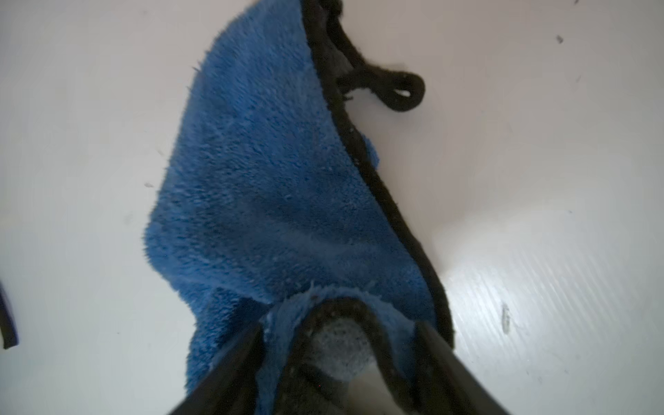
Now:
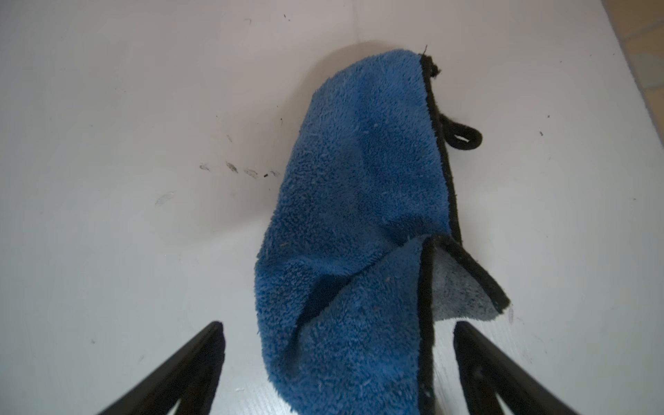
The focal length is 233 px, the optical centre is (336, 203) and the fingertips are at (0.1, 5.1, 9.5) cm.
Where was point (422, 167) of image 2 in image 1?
[318, 157]
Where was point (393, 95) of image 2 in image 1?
[264, 64]
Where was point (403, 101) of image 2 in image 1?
[279, 69]
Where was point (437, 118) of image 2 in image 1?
[334, 81]
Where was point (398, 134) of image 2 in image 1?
[278, 119]
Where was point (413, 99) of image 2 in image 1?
[292, 63]
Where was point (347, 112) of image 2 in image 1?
[212, 101]
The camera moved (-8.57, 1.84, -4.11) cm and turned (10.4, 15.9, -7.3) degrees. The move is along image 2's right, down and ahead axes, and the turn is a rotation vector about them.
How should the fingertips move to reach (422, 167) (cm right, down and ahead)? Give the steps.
In image 1: (318, 157)
Lens distortion: small
Corrected for the turn = (318, 157) rotated by (-10.4, -15.9, 7.3) degrees = (255, 192)
Shift in x = 255 − 422 = -167 px
Pixels from centre = 255 − 336 = -81 px
Depth = (focal length × move right − pixels from centre × move ahead) / shift = (233 × (-8.57) − (-81) × (-4.11)) / (-167) = (-1996.81 − 332.91) / (-167) = -2329.72 / (-167) = 14.0 cm
Right of the camera ≈ 5.1 cm
Down from the camera ≈ -2.0 cm
Offset = (right, down, depth) − fingertips = (5.1, -2.0, 14.0) − (0.1, 5.1, 9.5) = (5.0, -7.1, 4.5) cm
Between the fingers? no
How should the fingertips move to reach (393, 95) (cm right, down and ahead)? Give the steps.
In image 1: (264, 64)
Lens distortion: small
Corrected for the turn = (264, 64) rotated by (-10.4, -15.9, 7.3) degrees = (213, 92)
Shift in x = 213 − 393 = -180 px
Pixels from centre = 213 − 336 = -123 px
Depth = (focal length × move right − pixels from centre × move ahead) / shift = (233 × (-8.57) − (-123) × (-4.11)) / (-180) = (-1996.81 − 505.53) / (-180) = -2502.34 / (-180) = 13.9 cm
Right of the camera ≈ 3.4 cm
Down from the camera ≈ -6.0 cm
Offset = (right, down, depth) − fingertips = (3.4, -6.0, 13.9) − (0.1, 5.1, 9.5) = (3.3, -11.1, 4.4) cm
Between the fingers? no
